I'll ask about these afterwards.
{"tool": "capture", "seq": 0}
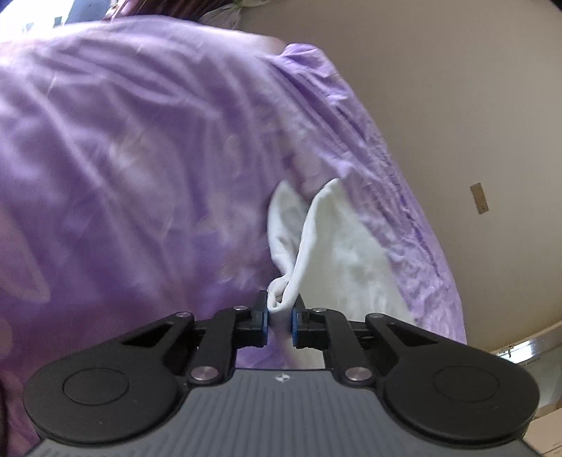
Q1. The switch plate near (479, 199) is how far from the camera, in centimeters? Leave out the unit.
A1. 146.3

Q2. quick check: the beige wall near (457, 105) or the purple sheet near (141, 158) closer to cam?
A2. purple sheet

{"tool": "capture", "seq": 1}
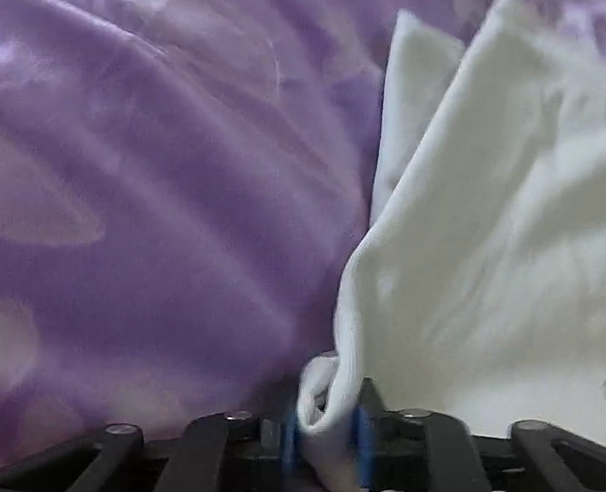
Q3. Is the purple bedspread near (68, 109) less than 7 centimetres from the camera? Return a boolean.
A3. false

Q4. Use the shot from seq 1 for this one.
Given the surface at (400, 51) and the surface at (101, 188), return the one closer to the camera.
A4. surface at (101, 188)

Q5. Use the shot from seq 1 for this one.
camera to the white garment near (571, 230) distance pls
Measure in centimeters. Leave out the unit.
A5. 21.6

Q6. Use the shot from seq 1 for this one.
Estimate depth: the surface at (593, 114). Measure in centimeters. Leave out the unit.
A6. 26.9

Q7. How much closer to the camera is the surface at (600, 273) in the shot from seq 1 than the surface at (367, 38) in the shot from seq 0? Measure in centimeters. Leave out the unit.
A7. 98.5

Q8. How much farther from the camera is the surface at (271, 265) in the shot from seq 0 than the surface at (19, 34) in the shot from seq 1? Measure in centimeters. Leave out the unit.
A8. 12.4

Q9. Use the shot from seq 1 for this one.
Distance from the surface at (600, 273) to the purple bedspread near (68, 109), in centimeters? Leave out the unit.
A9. 21.7

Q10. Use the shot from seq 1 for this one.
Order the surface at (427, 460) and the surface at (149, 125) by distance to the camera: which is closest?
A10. surface at (427, 460)

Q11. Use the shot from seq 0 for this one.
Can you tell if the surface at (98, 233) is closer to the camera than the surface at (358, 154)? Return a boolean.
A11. true

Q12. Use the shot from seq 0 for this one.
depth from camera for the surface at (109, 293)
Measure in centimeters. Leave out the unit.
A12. 12.7

